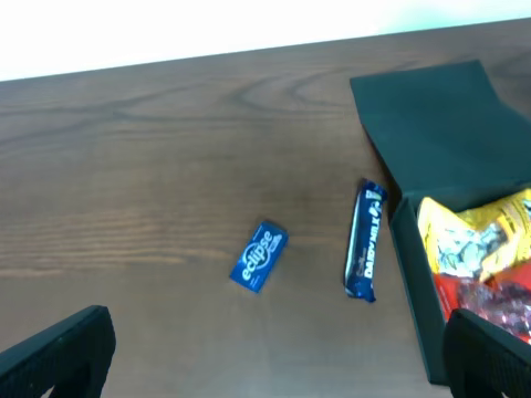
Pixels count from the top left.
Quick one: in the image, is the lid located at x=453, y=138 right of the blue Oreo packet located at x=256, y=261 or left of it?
right
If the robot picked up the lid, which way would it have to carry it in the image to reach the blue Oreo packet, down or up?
down
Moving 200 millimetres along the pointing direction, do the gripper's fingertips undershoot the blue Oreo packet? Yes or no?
yes
